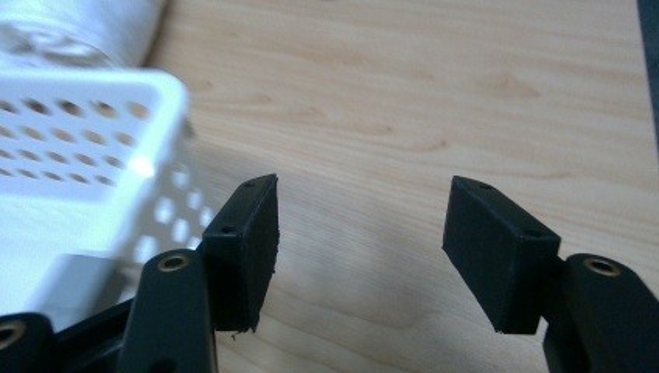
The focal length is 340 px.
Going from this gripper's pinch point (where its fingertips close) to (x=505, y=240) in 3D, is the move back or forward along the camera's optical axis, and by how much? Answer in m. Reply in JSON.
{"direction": "back", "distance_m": 0.041}

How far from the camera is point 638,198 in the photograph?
16.8 cm

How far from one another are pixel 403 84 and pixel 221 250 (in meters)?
0.193

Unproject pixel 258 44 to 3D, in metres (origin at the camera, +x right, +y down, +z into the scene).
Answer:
(-0.056, -0.113, 0.269)

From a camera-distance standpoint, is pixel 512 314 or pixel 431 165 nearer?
pixel 512 314

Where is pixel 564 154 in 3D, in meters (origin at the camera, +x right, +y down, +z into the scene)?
(0.131, -0.017, 0.186)

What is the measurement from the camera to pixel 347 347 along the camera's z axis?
137mm

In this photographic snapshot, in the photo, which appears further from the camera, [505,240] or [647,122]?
[647,122]

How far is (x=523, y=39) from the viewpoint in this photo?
0.249 metres

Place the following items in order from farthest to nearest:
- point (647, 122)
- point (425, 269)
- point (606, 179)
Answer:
1. point (647, 122)
2. point (606, 179)
3. point (425, 269)

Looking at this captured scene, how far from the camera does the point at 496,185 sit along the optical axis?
0.582 ft

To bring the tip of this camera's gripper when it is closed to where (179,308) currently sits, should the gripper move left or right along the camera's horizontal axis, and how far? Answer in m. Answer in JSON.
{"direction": "left", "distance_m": 0.033}

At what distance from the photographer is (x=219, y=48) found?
0.882 feet

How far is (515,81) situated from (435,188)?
0.352 feet

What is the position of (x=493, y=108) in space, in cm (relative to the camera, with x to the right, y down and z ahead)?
(10.3, -4.9, 21.1)

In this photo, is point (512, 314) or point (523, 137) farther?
point (523, 137)

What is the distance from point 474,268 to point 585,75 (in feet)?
0.706

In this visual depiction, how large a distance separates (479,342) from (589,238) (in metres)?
0.076

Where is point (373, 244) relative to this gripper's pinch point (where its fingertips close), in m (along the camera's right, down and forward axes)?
(0.013, 0.022, 0.050)

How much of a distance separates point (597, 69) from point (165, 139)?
269mm

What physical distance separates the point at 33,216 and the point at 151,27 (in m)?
0.163

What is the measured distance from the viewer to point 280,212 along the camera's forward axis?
0.582 ft

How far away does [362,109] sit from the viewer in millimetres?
217

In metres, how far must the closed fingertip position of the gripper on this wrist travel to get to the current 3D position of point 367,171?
0.078

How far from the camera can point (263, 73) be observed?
24.7 cm

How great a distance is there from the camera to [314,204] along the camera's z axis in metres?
0.178

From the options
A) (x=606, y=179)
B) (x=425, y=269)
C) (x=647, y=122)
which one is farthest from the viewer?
(x=647, y=122)
